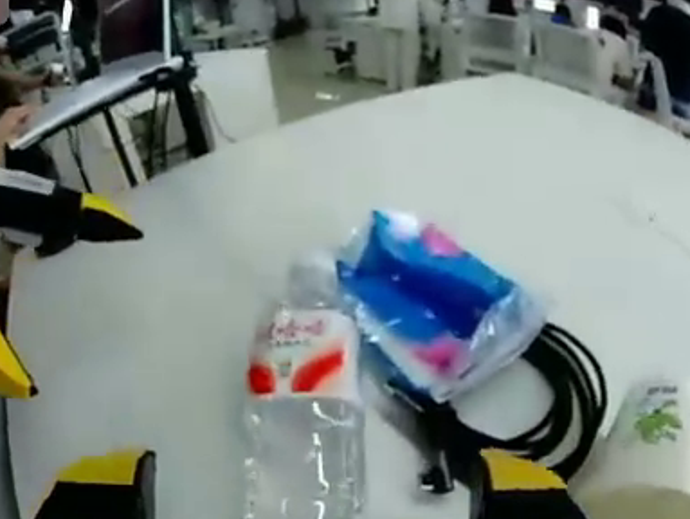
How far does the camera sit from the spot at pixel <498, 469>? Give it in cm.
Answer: Approximately 8.6 cm.
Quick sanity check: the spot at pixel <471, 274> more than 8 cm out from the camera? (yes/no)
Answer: yes
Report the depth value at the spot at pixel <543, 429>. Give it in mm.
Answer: Approximately 163 mm.
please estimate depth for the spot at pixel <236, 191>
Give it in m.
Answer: The camera is 0.408 m from the spot at pixel <236, 191>.
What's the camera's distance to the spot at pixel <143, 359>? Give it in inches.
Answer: Somewhere near 9.0 in.
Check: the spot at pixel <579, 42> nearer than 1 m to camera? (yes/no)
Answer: no
